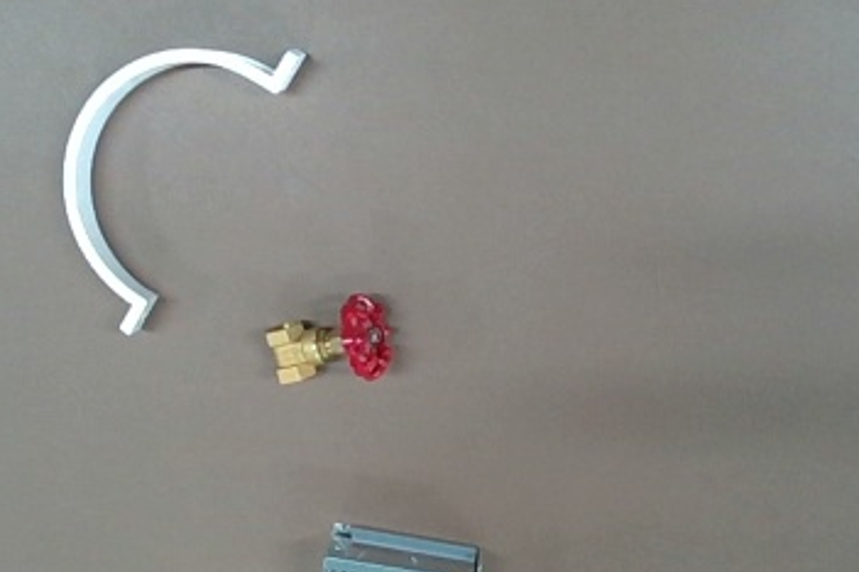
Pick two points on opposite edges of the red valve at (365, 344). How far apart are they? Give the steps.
True size ≈ 5.3 cm
Edge pixels: (360, 293), (370, 381)
Size in the image = sqrt((370 - 360)^2 + (381 - 293)^2) = 89 px
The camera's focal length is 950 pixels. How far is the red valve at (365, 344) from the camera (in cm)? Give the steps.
Depth = focal length * true size / size in the image = 950 * 5.3 / 89 = 56.6 cm
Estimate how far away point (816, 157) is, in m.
0.567
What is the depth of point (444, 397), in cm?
60.7
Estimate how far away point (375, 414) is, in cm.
61.1
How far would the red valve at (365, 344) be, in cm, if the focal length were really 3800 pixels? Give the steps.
Depth = focal length * true size / size in the image = 3800 * 5.3 / 89 = 226.3 cm
